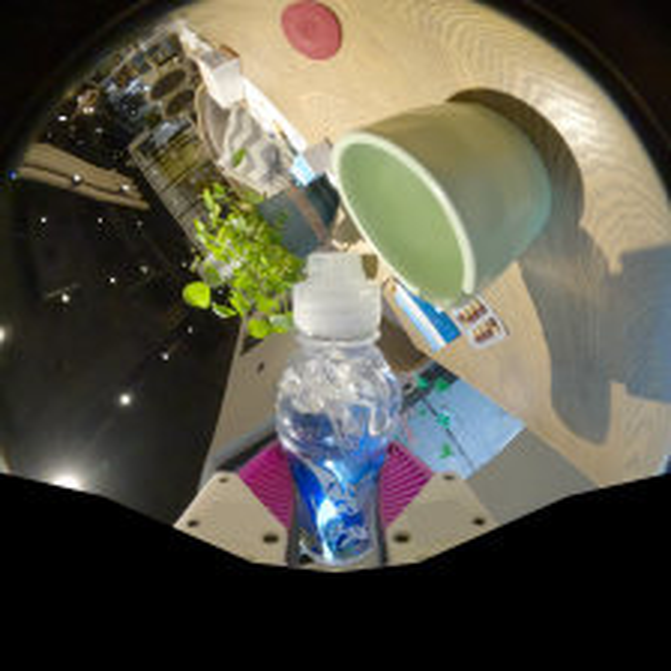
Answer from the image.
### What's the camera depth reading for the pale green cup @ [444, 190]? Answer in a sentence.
The depth is 0.07 meters.

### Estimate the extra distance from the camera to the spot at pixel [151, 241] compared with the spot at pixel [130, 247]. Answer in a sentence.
It's 0.53 meters farther away.

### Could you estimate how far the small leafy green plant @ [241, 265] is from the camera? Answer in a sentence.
That's 0.40 meters.

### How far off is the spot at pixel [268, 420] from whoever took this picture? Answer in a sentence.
I'd estimate 1.89 meters.

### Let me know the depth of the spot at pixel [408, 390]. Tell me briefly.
1.48 meters or so.

